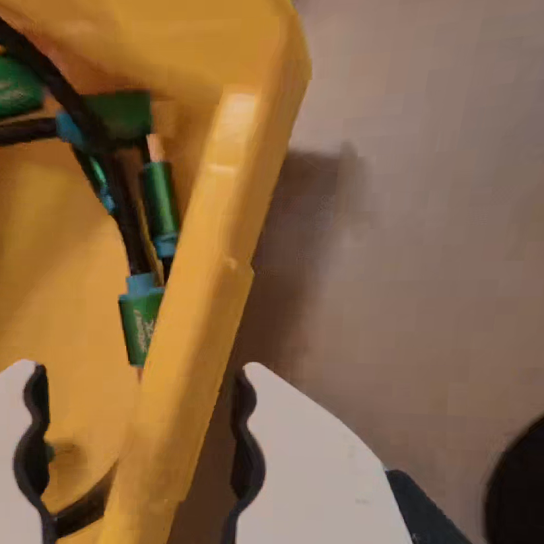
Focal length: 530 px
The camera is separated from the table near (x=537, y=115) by 19 cm.
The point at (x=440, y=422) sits 18 cm from the camera.
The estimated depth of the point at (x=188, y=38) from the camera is 17 cm.
